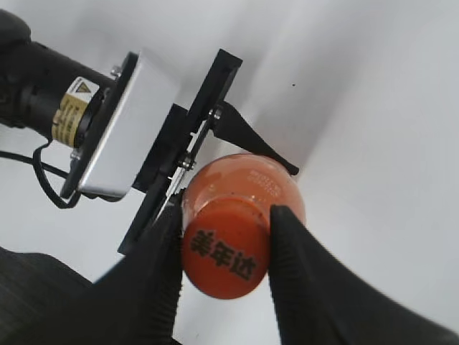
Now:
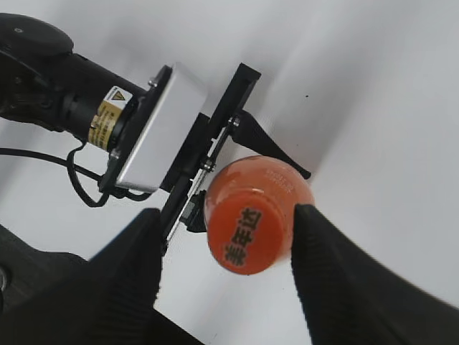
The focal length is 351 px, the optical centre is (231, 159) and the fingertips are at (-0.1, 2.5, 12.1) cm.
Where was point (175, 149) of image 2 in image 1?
[147, 147]
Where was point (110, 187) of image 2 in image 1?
[72, 193]
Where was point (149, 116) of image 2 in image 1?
[114, 110]
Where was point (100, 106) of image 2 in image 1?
[63, 100]
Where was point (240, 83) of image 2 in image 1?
[220, 71]
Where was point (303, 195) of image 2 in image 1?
[292, 198]
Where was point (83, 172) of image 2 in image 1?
[53, 171]
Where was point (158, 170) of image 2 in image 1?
[128, 172]
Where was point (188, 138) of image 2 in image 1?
[162, 134]
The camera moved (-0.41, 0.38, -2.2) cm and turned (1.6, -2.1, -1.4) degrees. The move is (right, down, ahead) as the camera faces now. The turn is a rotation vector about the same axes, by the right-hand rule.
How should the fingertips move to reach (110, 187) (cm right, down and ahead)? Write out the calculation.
Match in image 1: (72, 193)
Lens distortion: small
Corrected for the turn = (72, 193) rotated by (-1.6, 2.1, 1.4) degrees = (86, 199)
Disparity in x = 86 - 110 = -24 px
Pixels from centre = 86 - 231 = -145 px
Depth = (focal length * move right - pixels from centre * move ahead) / disparity = (351 * (-0.41) - (-145) * (-2.2)) / (-24) = (-143.91 - 319) / (-24) = -462.91 / (-24) = 19.3 cm
Right of the camera = (x - centre x) * depth / focal length = (110 - 231) * 19.3 / 351 = -6.7 cm
Down from the camera = (y - centre y) * depth / focal length = (187 - 159) * 19.3 / 351 = 1.5 cm
From the fingertips = (right, down, depth) - fingertips = (-6.7, 1.5, 19.3) - (-0.1, 2.5, 12.1) = (-6.6, -1.0, 7.2) cm
Between the fingers? no
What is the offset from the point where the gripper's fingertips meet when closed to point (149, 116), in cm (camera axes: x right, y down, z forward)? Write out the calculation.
Match in image 1: (114, 110)
Lens distortion: small
Corrected for the turn = (114, 110) rotated by (-1.6, 2.1, 1.4) degrees = (130, 118)
Disparity in x = 130 - 149 = -19 px
Pixels from centre = 130 - 231 = -101 px
Depth = (focal length * move right - pixels from centre * move ahead) / disparity = (351 * (-0.41) - (-101) * (-2.2)) / (-19) = (-143.91 - 222.2) / (-19) = -366.11 / (-19) = 19.3 cm
Right of the camera = (x - centre x) * depth / focal length = (149 - 231) * 19.3 / 351 = -4.5 cm
Down from the camera = (y - centre y) * depth / focal length = (116 - 159) * 19.3 / 351 = -2.4 cm
From the fingertips = (right, down, depth) - fingertips = (-4.5, -2.4, 19.3) - (-0.1, 2.5, 12.1) = (-4.4, -4.9, 7.2) cm
Between the fingers? no
